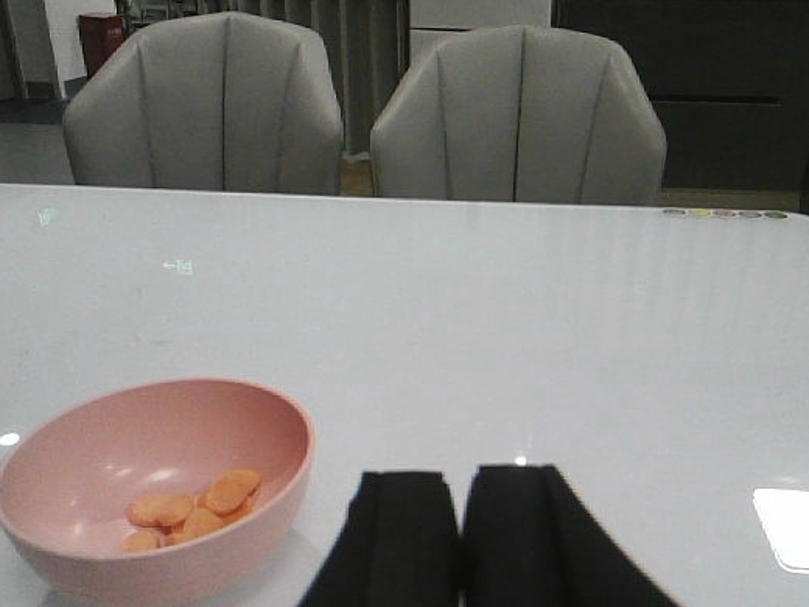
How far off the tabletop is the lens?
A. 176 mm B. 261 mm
B.
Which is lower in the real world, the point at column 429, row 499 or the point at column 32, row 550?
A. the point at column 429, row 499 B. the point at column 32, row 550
B.
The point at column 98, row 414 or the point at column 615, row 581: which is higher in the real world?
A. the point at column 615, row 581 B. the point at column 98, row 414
A.
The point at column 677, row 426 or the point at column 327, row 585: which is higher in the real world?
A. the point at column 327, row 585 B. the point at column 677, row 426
A.
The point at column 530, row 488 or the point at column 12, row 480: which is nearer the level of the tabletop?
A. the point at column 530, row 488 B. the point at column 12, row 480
B.
